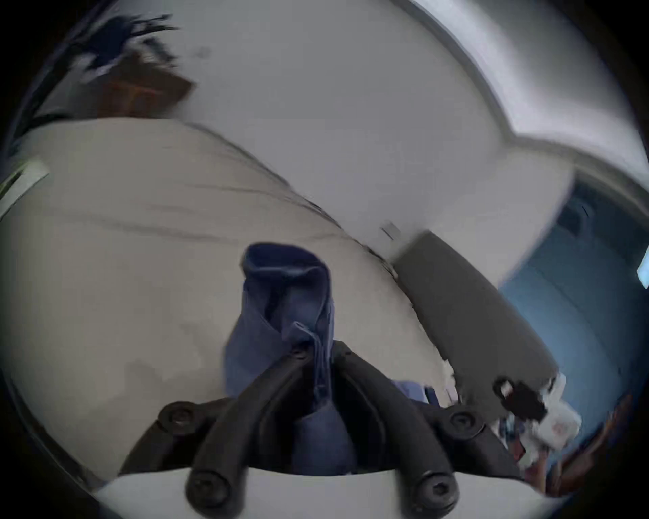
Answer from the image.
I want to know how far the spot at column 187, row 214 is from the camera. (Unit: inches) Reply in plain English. The distance from the camera to the spot at column 187, row 214 is 14.2 inches.
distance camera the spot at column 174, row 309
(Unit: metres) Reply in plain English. In this image, the depth of the spot at column 174, row 309 is roughly 0.213 metres.
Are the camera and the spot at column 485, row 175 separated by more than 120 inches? No.
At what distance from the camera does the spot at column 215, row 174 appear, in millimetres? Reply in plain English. From where the picture was taken, the spot at column 215, row 174 is about 597 millimetres away.
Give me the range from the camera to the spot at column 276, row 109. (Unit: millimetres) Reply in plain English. The distance between the lens and the spot at column 276, row 109 is 1002 millimetres.
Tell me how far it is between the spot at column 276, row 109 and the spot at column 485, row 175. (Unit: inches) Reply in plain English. Taking depth into account, the spot at column 276, row 109 and the spot at column 485, row 175 are 73.1 inches apart.
